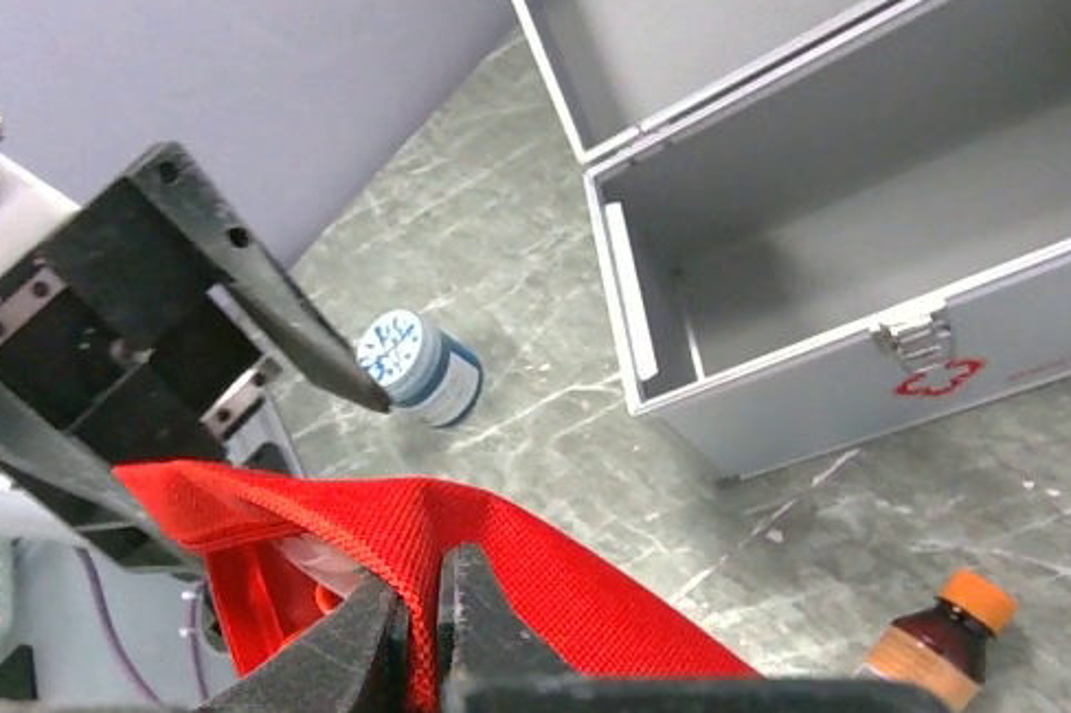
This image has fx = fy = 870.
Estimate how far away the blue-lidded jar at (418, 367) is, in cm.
62.0
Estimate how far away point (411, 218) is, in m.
0.749
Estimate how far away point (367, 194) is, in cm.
79.8
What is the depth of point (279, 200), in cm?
79.7
